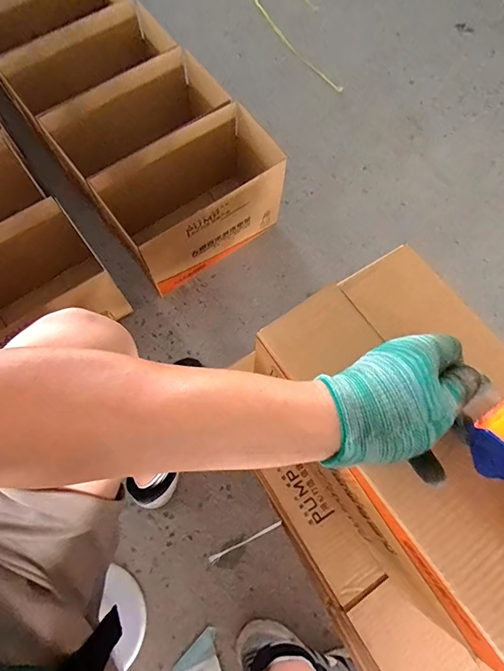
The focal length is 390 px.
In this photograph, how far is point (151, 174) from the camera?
0.795 metres

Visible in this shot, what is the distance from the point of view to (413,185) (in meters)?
1.003

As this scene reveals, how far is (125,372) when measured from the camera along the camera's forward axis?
0.815 feet

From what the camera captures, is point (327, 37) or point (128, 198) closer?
point (128, 198)

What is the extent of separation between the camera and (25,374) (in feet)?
0.774

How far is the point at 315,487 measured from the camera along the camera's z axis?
0.515 metres

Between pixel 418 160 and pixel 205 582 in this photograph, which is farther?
pixel 418 160

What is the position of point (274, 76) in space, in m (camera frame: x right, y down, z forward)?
(0.066, -0.754, 1.129)

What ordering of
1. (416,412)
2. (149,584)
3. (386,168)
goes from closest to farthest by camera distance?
(416,412) → (149,584) → (386,168)

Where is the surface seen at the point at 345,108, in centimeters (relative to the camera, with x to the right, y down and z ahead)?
(26.3, -64.2, 109.5)

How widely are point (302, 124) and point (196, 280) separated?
552 millimetres

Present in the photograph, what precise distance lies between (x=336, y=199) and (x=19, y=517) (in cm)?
91.5

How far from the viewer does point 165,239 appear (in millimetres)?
715

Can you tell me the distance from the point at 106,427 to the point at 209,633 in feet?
2.211

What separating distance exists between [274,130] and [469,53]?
66.4cm

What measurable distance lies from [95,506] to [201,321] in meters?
0.551

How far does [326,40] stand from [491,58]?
1.622 feet

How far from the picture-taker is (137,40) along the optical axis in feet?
3.172

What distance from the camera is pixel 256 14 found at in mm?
1191

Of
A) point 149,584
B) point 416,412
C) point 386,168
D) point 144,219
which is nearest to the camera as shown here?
point 416,412

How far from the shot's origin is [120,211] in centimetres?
83.1

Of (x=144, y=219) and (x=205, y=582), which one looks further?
(x=144, y=219)

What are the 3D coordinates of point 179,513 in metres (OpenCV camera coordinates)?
(-0.141, 0.348, 0.758)
